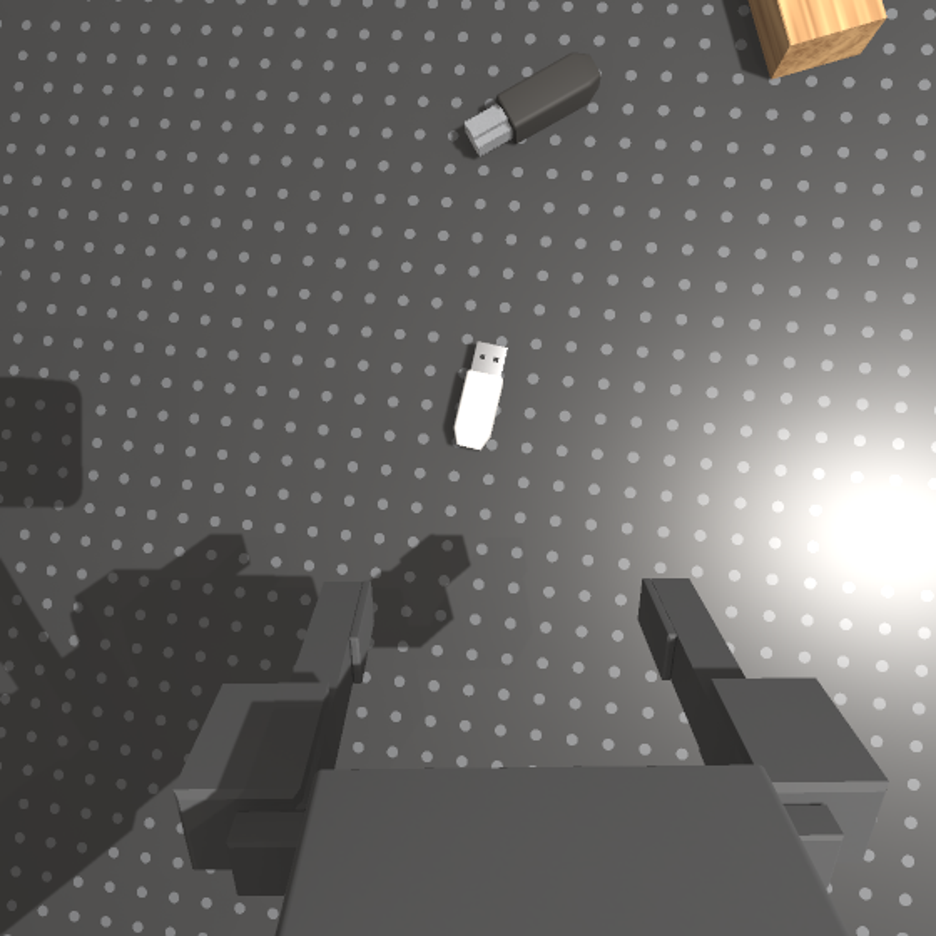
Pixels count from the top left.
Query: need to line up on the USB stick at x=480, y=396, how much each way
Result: 0.3 centimeters to the left, 1.6 centimeters up.
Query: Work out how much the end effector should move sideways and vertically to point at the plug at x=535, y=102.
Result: 1.8 centimeters to the right, 11.8 centimeters up.
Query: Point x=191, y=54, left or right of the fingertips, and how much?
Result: 12.3 centimeters to the left.
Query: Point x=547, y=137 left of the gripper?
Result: No.
